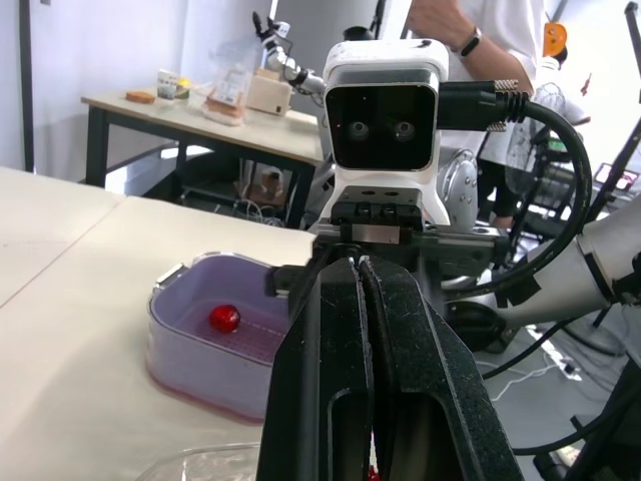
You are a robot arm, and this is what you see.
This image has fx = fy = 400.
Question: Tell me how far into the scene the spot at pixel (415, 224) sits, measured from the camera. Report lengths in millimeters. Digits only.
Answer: 162

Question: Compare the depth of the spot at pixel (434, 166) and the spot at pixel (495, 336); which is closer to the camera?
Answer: spot at pixel (434, 166)

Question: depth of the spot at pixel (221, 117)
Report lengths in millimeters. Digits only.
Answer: 1271

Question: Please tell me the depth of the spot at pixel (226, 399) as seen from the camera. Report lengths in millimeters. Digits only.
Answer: 320

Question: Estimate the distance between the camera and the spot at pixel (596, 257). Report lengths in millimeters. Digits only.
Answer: 293

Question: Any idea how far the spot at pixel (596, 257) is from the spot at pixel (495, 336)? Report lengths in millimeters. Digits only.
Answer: 99

